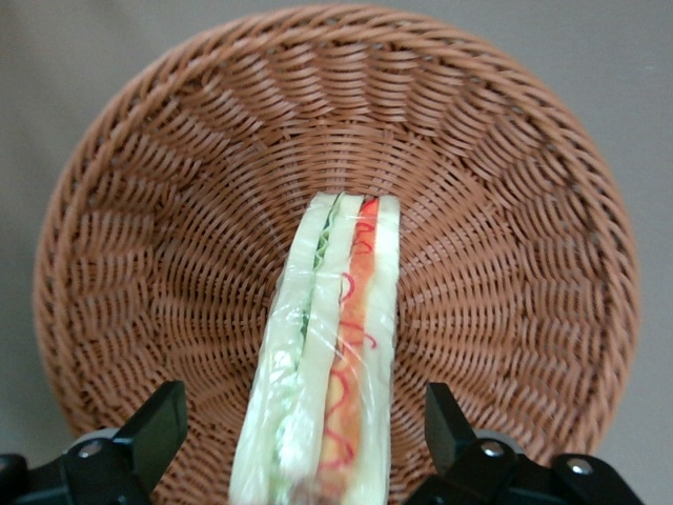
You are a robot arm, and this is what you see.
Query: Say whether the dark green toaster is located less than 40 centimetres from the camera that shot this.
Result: Not found.
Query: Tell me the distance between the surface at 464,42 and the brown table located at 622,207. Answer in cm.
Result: Brown table not found.
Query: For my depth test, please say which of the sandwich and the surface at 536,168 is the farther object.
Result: surface at 536,168
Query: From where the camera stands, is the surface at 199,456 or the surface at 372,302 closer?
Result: surface at 372,302
